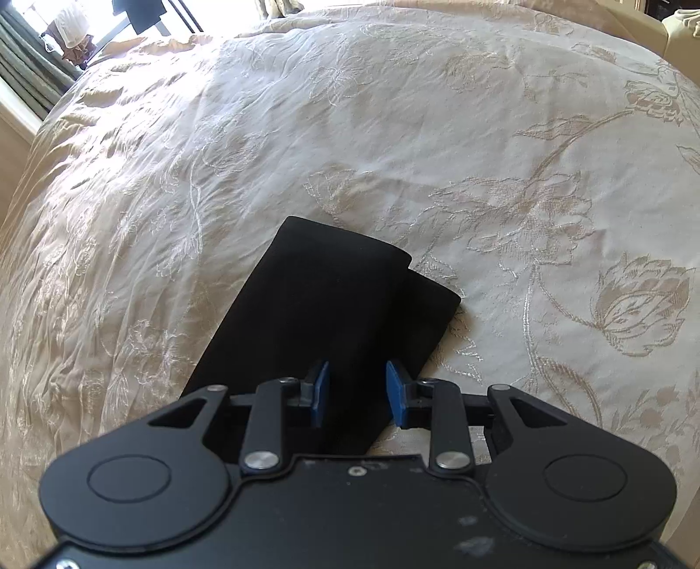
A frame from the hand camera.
Say which is nearer to the lens: point (564,320) or point (155,62).
[1] point (564,320)
[2] point (155,62)
1
Say which is nearer to the lens: point (381,132) or point (515,333).
[1] point (515,333)
[2] point (381,132)
1
Say which is nearer to the lens: point (239,243) or point (517,207).
[1] point (517,207)
[2] point (239,243)
1
Checking: how far is point (599,177) from my camera right now?
[1] 29.3 cm
[2] 41.5 cm
[3] 14.7 cm
[4] 20.8 cm
3
Calculate the distance from point (599,177) to point (239,243).
[1] 12.8 cm
[2] 3.3 cm
[3] 25.1 cm
[4] 6.5 cm
3
In the actual world, point (515,333) is how far from point (155,62)?
[1] 103.5 cm
[2] 435.8 cm
[3] 894.4 cm
[4] 212.4 cm
1
